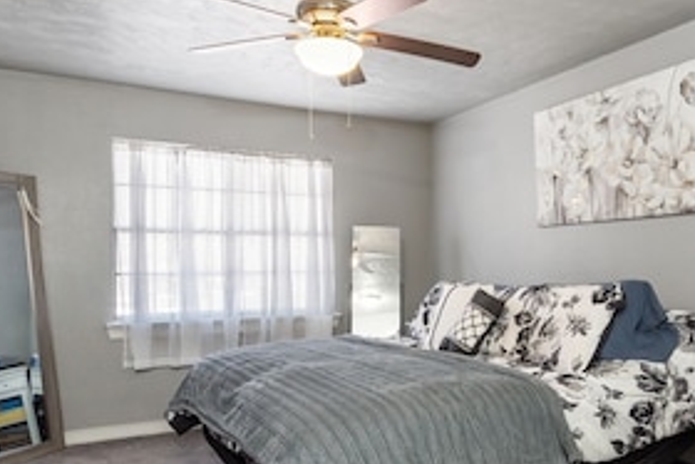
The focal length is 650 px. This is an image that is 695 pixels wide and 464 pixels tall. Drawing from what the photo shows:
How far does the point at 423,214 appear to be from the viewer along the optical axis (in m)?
5.83

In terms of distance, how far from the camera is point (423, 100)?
4980 millimetres

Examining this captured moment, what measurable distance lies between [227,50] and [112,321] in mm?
2097

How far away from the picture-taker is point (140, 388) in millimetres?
5006

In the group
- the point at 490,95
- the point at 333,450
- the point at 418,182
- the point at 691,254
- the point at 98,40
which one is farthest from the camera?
the point at 418,182

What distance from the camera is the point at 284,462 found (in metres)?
2.12

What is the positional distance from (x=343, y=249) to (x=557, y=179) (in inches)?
81.7

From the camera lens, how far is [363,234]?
18.2 ft

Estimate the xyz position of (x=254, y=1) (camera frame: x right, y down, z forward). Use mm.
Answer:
(-393, -1081, 3249)

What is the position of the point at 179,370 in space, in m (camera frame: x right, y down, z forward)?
(-1.14, 1.01, 5.09)

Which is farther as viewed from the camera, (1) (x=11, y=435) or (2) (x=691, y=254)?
(1) (x=11, y=435)

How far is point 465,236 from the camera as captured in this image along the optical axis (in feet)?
17.4

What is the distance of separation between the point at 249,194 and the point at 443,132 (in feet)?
5.63

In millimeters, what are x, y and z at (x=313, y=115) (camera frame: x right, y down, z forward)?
(-209, -941, 5484)

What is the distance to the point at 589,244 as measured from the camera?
153 inches

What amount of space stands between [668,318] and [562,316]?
534mm

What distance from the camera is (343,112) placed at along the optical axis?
552 centimetres

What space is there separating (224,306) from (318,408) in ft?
9.65

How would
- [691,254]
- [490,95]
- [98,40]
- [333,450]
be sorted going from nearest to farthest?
[333,450], [691,254], [98,40], [490,95]

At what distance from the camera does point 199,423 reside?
340 centimetres

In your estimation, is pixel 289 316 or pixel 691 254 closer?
pixel 691 254

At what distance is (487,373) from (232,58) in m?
2.57
